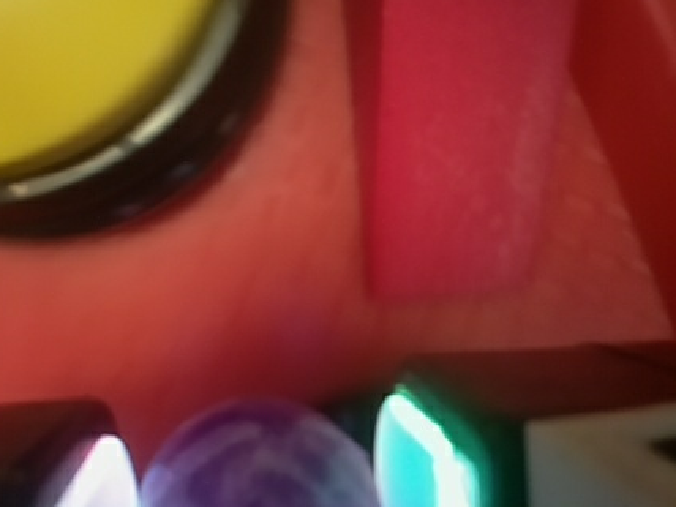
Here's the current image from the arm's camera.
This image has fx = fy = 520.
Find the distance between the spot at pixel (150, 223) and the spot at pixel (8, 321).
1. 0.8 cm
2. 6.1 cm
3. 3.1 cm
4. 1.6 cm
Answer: 3
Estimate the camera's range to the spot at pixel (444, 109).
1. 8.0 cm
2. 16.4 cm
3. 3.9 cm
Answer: 1
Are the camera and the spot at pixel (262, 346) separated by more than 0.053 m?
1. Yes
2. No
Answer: 1
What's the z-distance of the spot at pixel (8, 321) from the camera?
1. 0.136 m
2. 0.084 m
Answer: 2
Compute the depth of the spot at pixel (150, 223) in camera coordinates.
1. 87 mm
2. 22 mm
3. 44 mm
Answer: 1
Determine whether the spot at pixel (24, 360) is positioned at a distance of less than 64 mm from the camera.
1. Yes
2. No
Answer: 2
